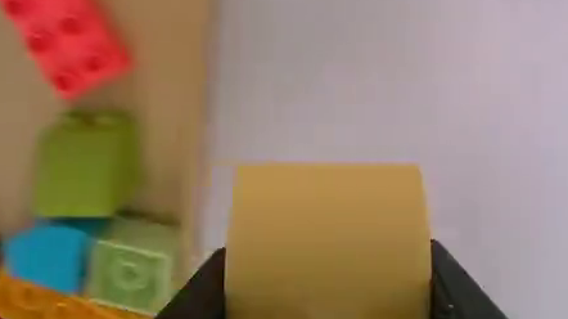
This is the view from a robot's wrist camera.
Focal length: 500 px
To fit around the blue block at pixel 48,256, the fingers should spread 28 mm.
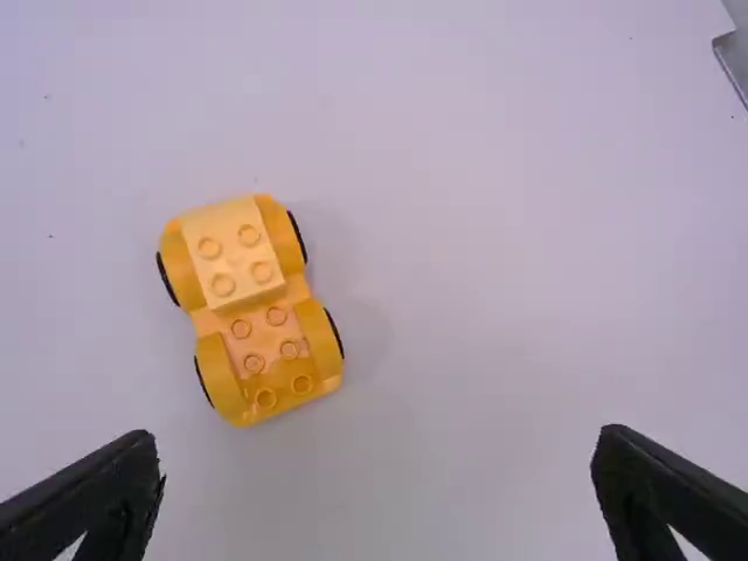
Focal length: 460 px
To fit around the car at pixel 231,256, the fingers should spread 51 mm.
